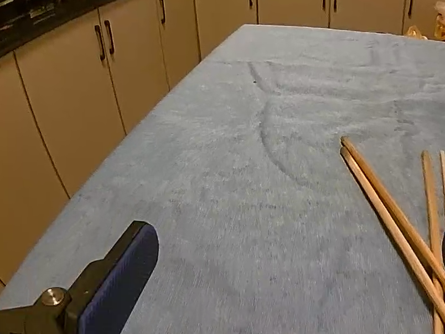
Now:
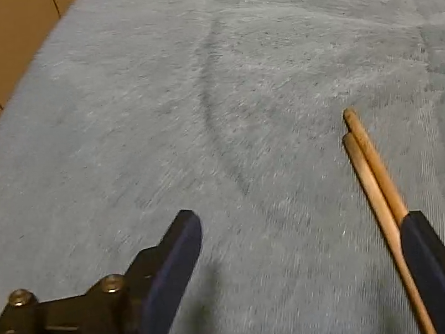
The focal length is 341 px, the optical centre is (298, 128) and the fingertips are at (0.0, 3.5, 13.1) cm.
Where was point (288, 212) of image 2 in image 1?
[306, 179]
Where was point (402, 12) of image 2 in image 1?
[385, 95]
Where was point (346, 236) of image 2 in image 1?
[340, 190]
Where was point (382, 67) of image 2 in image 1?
[367, 121]
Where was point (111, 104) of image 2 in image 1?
[204, 135]
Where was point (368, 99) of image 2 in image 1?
[356, 135]
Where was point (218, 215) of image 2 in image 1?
[266, 179]
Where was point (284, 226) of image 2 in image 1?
[304, 185]
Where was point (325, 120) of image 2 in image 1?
[330, 143]
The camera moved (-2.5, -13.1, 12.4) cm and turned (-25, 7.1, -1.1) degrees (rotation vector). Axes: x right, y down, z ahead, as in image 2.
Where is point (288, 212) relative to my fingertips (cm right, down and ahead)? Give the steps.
Match in image 1: (306, 179)
Lens distortion: small
Without the rotation = (306, 179) rotated by (25, -7.1, 1.1) degrees = (263, 26)
Disparity in y = 26 - 212 = -186 px
Pixels from centre = 26 - 128 = -102 px
Depth = (focal length × move down - pixels from centre × move ahead) / disparity = (341 × (-13.1) - (-102) × 12.4) / (-186) = (-4467.1 - (-1264.8)) / (-186) = -3202.3 / (-186) = 17.2 cm
Right of the camera = (x - centre x) × depth / focal length = (288 - 298) × 17.2 / 341 = -0.5 cm
Down from the camera = (y - centre y) × depth / focal length = (212 - 128) × 17.2 / 341 = 4.2 cm
From the fingertips = (right, down, depth) - fingertips = (-0.5, 4.2, 17.2) - (0.0, 3.5, 13.1) = (-0.5, 0.7, 4.1) cm
If I closed now, would that point be between the fingertips? no
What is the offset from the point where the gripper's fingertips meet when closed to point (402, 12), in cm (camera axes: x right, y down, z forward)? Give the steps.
Match in image 1: (385, 95)
Lens distortion: too large to triangulate
Estimated depth ≈ 28.1 cm
Right of the camera ≈ 9.2 cm
Down from the camera ≈ -10.3 cm
From the fingertips = (right, down, depth) - fingertips = (9.2, -10.3, 28.1) - (0.0, 3.5, 13.1) = (9.2, -13.8, 15.0) cm
If I closed now, would that point be between the fingertips? no
